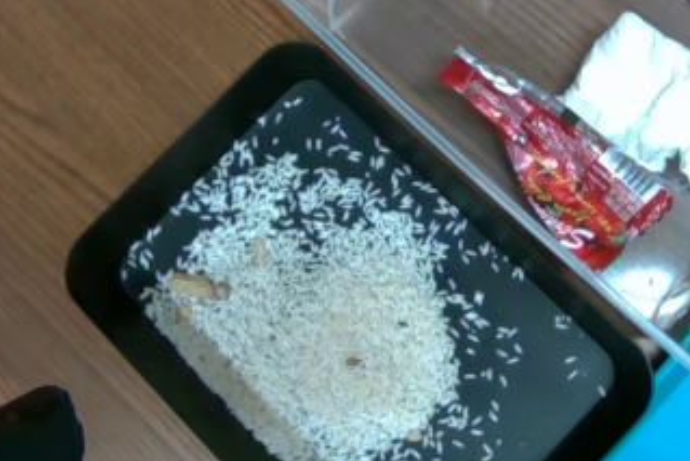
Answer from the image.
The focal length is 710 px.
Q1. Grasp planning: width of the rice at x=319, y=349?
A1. Approximately 7.5 inches

